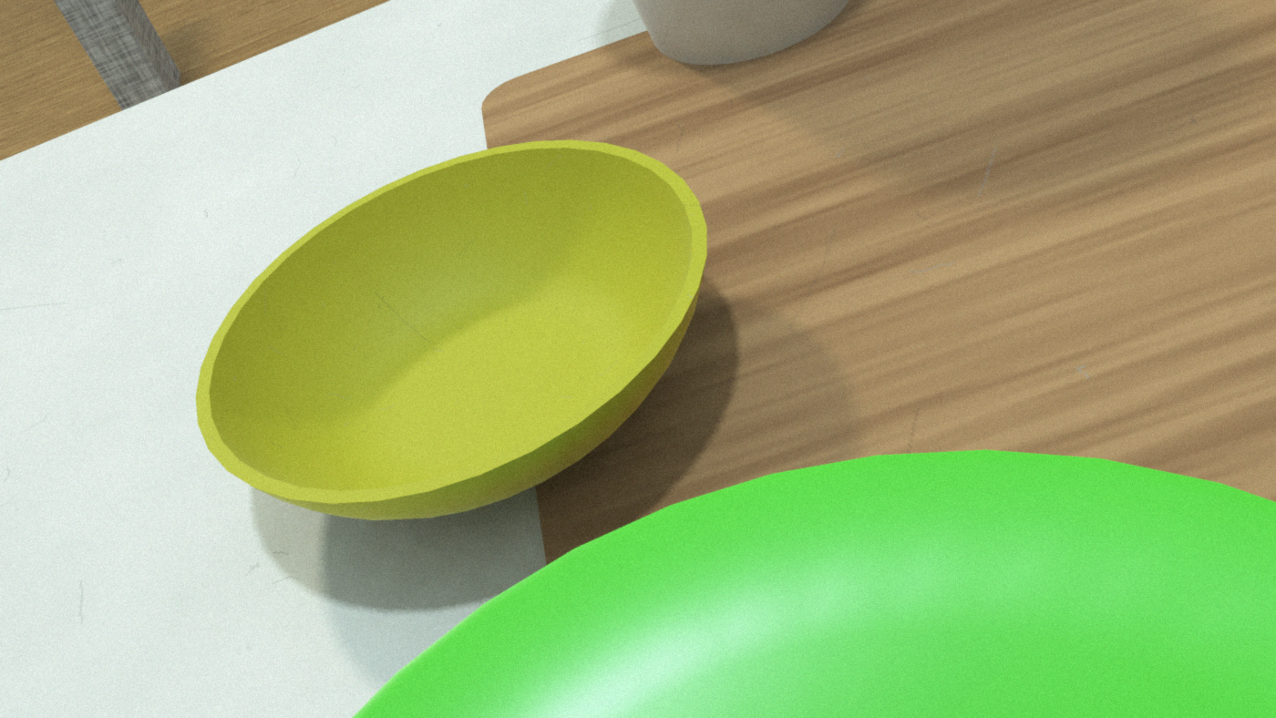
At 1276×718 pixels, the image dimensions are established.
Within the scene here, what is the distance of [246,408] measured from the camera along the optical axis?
29.1 centimetres

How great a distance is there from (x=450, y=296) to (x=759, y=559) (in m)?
0.126

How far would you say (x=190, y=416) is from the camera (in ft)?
1.098

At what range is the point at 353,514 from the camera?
0.829ft

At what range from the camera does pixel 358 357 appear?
1.037ft

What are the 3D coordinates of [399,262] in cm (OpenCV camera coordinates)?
(-5.5, -2.2, 32.6)

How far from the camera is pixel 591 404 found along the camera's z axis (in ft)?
0.809

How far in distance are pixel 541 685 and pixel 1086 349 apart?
119 millimetres

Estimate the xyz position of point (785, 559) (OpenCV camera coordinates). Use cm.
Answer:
(2.4, 3.2, 22.6)

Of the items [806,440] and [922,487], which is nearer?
[922,487]

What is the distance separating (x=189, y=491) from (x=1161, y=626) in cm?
20.9

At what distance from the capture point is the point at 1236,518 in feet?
0.660

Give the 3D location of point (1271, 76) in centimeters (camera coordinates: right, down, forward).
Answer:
(13.9, -6.2, 30.6)

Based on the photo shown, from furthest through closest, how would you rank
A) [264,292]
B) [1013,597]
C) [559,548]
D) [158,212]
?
[158,212] > [264,292] > [559,548] > [1013,597]

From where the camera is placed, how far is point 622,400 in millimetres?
250

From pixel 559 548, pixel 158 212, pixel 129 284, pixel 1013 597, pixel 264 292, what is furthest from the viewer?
pixel 158 212

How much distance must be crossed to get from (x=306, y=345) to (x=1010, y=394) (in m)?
0.153

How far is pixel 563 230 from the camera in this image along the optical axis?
1.048 feet

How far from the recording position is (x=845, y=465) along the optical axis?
23.1 cm

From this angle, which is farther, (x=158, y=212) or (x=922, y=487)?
(x=158, y=212)

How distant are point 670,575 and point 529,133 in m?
0.188

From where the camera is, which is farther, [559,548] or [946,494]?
[559,548]

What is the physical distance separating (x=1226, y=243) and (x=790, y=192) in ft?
0.321
